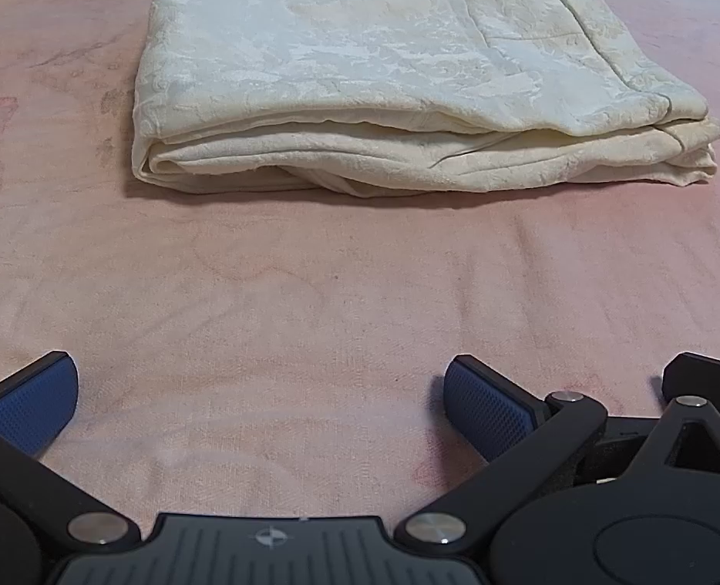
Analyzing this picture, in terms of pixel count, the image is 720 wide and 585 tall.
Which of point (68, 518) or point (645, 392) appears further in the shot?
point (645, 392)

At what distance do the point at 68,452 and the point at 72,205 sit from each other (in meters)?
0.100

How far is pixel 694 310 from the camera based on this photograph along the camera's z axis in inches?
7.54

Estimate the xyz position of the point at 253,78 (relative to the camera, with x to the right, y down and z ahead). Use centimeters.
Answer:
(-3.7, -7.6, 19.2)

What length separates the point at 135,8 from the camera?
33.0cm

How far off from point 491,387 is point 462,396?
15 millimetres

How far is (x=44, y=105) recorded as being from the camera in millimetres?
231

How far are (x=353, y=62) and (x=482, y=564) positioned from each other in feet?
0.742

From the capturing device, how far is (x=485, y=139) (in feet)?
0.699

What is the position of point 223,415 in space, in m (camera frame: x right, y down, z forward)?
(-0.034, 0.031, 0.141)

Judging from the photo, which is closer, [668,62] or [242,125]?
[242,125]

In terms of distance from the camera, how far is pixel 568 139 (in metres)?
0.225

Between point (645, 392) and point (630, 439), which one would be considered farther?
point (645, 392)

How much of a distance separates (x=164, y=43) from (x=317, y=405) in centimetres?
15.6

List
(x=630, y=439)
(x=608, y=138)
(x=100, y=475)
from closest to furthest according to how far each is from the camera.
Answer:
1. (x=630, y=439)
2. (x=100, y=475)
3. (x=608, y=138)

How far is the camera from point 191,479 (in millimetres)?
127

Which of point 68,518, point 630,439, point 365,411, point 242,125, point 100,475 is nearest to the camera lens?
point 68,518

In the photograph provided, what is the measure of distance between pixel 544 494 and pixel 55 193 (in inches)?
7.55

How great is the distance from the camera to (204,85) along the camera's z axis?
0.602ft

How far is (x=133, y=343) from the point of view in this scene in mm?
152

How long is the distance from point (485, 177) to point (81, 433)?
16.0cm

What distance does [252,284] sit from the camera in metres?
0.174

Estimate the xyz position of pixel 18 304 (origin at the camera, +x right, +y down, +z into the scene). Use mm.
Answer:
(-102, 6, 153)
